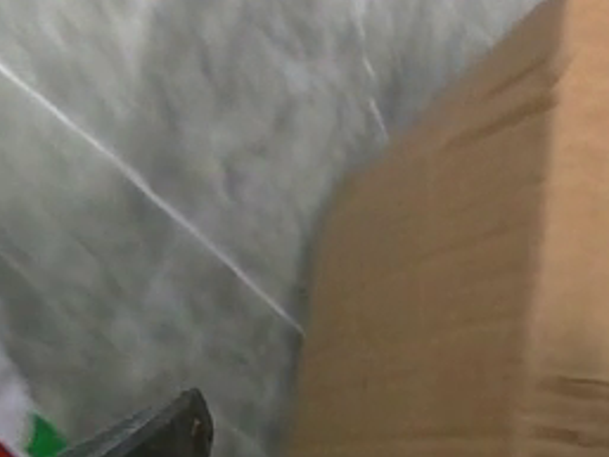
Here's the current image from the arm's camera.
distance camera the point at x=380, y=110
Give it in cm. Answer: 35.3 cm
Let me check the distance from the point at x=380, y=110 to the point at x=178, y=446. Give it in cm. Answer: 23.3 cm
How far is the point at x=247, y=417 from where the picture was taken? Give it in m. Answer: 0.312 m
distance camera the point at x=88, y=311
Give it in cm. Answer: 30.5 cm
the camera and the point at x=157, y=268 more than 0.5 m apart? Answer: no
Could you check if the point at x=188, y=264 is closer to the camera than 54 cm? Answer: yes
